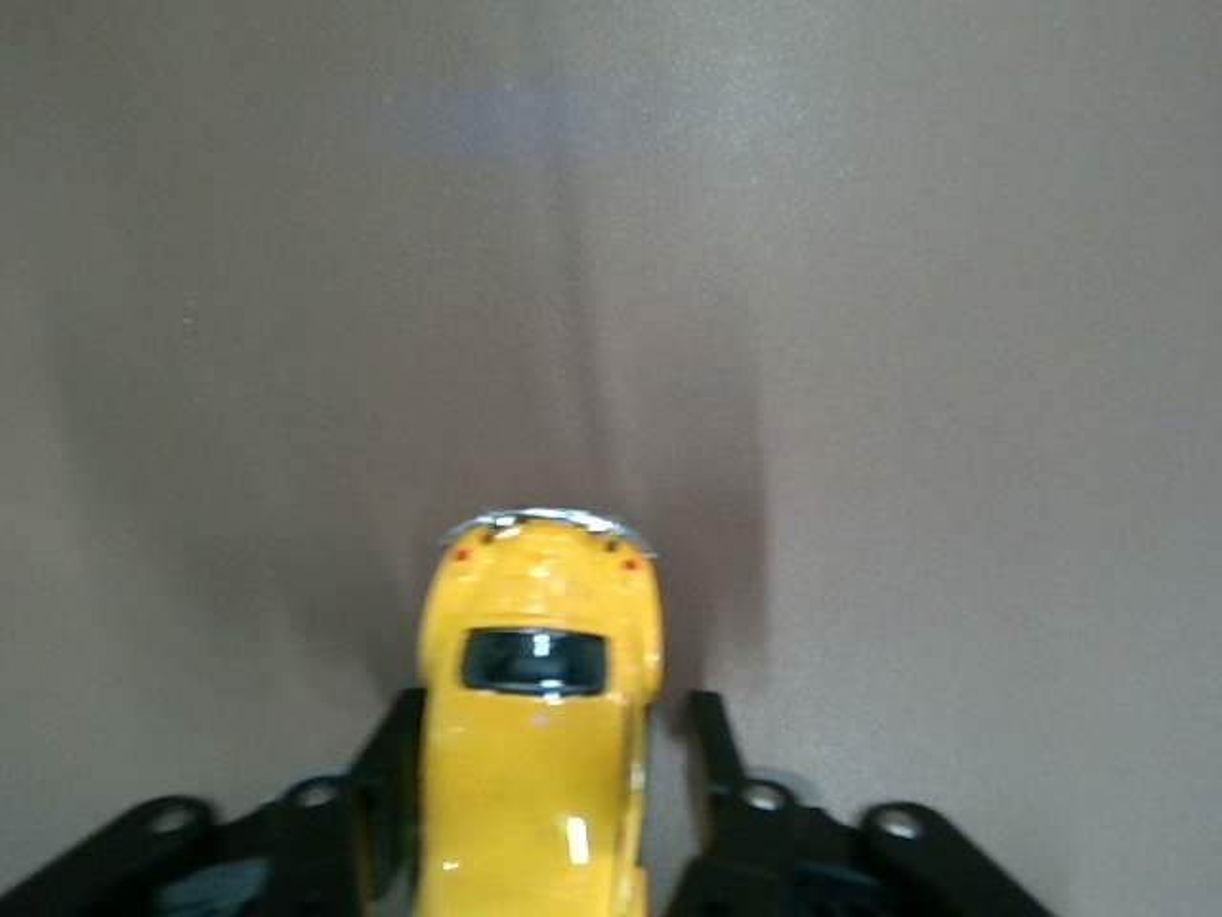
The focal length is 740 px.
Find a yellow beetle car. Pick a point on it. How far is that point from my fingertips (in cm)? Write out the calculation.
Where the fingertips would meet: pixel (567, 730), depth ≈ 16.4 cm
Yellow beetle car: pixel (541, 629), depth ≈ 12.1 cm
Ahead = object depth − fingertip depth = 12.1 − 16.4 = -4.3 cm
Right of the fingertips ≈ -0.1 cm
Down from the fingertips ≈ -3.2 cm
Straight-line distance = √(ahead² + right² + down²) = √((-4.3)² + (-0.1)² + (-3.2)²) = 5.4 cm
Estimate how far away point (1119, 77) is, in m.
0.146
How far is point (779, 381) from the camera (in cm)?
15.2
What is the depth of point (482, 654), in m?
0.121
